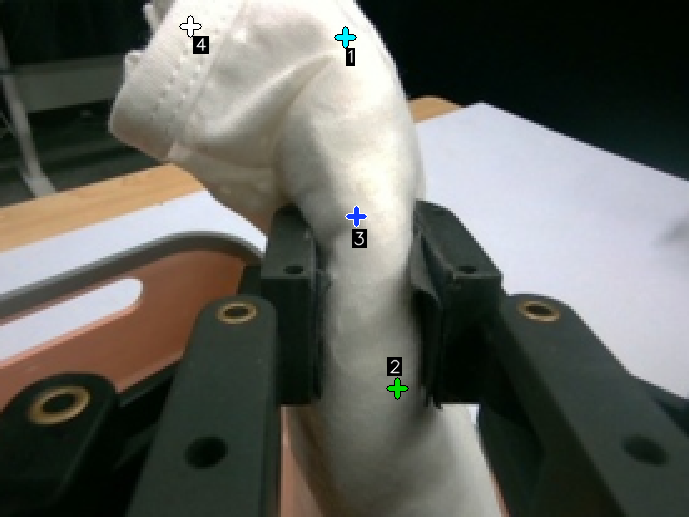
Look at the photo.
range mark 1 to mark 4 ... 0.03 metres
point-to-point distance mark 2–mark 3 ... 0.04 metres
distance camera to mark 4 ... 0.10 metres
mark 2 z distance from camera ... 0.09 metres
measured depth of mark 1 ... 0.10 metres
